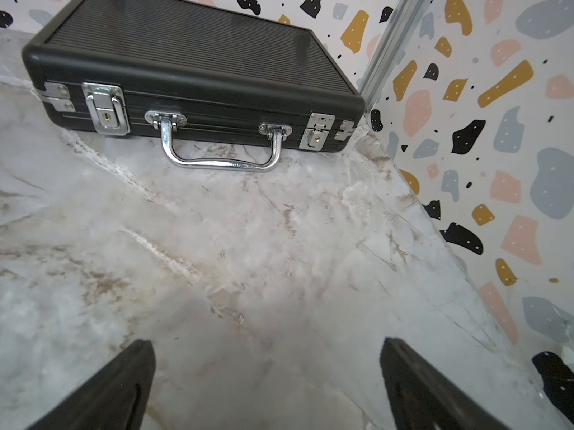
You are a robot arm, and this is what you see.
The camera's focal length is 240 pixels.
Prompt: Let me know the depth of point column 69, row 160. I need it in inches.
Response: ~7.2 in

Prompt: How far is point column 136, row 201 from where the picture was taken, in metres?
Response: ~0.181 m

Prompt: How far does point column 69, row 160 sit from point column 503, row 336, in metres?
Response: ~0.379 m

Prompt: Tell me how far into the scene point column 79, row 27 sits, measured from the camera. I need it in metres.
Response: ~0.190 m

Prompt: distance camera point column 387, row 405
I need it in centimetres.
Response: ~15.1 cm

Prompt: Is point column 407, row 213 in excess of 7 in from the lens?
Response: yes

